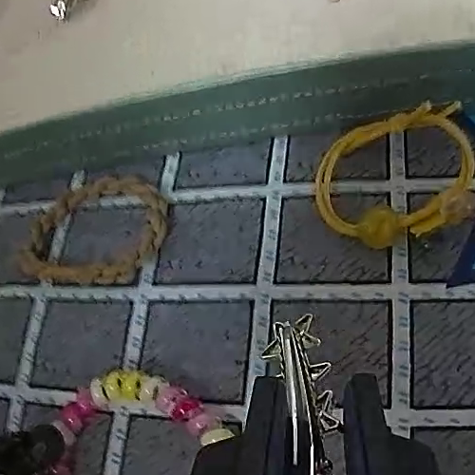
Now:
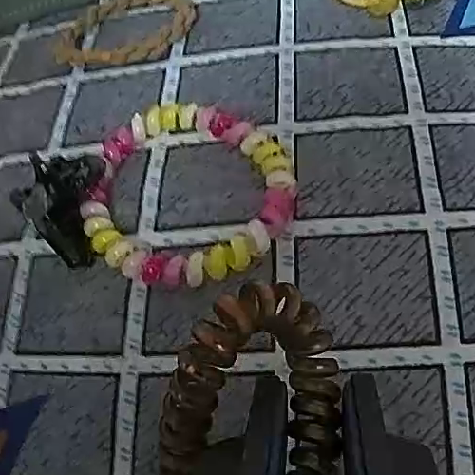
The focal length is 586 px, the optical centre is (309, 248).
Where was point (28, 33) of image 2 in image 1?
[2, 208]
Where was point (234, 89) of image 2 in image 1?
[202, 347]
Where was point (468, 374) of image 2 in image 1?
out of view
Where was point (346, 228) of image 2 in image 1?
out of view
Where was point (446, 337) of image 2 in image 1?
out of view
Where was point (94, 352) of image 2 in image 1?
out of view
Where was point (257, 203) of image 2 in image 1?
out of view
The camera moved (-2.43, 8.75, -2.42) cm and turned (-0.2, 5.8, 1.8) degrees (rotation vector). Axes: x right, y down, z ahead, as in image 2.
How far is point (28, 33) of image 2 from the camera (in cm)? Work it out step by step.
Match in image 1: (2, 208)
Lens distortion: too large to triangulate
Depth by eye ≈ 23.9 cm
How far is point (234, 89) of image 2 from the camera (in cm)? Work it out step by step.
Match in image 1: (202, 347)
Lens distortion: small
Corrected for the turn = (202, 347) rotated by (0.2, -5.8, -1.8) degrees = (143, 352)
Parallax in y = 352 - 89 = 263 px
Pixels from centre = 352 - 248 = 104 px
Depth = (focal length · move down - pixels from centre · move ahead) / parallax = (586 · 8.75 - 104 · (-2.42)) / 263 = (5127.5 - (-251.68)) / 263 = 5379.18 / 263 = 20.5 cm
